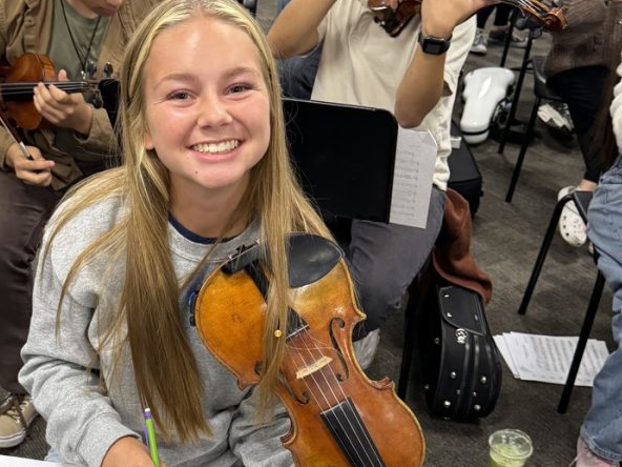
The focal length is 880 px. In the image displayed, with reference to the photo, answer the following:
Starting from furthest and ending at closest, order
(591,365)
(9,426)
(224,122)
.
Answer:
(591,365)
(9,426)
(224,122)

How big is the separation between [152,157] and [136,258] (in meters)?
0.16

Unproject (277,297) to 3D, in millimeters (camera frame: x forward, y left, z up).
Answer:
(1336, 50, -97)

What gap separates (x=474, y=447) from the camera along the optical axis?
2406mm

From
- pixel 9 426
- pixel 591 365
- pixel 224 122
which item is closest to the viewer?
pixel 224 122

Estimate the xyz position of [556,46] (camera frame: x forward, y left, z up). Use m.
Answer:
(3.23, -0.84, 0.63)

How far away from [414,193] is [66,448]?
99 cm

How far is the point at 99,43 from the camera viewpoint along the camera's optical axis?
7.52 ft

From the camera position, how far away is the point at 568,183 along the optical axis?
13.0 feet

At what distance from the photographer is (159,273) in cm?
135

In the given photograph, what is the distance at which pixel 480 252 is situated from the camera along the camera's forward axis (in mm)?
3374

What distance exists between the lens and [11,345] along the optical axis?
217 cm

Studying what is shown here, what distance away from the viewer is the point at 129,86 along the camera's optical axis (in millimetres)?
1385

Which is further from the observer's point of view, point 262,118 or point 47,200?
point 47,200

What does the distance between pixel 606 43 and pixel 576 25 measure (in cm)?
12

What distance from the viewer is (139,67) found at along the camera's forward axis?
53.5 inches

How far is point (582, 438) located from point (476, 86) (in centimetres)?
224

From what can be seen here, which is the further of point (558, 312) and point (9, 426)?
point (558, 312)

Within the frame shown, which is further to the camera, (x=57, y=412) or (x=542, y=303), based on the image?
(x=542, y=303)

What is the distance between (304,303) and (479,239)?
220cm

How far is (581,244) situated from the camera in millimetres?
3406

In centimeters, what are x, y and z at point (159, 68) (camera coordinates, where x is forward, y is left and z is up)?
(131, 23, 24)

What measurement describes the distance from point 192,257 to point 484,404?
1288 millimetres
